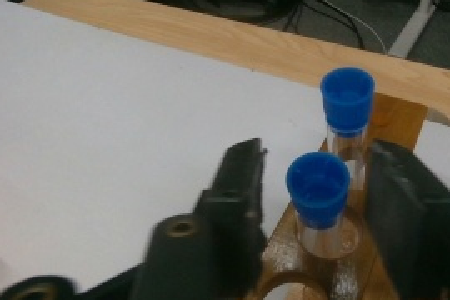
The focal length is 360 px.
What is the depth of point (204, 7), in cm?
152.1
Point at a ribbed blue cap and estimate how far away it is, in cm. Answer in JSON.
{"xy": [317, 179], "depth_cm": 7.9}
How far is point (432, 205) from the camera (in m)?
0.068
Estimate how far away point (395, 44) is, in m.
1.383
